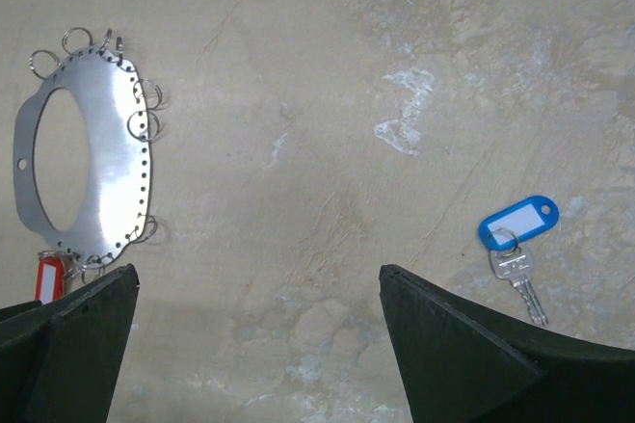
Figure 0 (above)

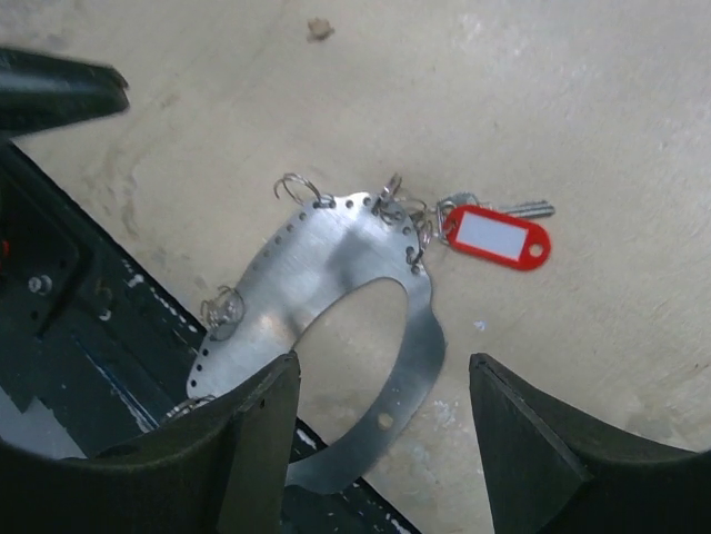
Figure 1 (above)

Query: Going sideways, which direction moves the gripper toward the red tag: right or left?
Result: right
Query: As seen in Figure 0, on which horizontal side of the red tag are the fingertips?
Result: right
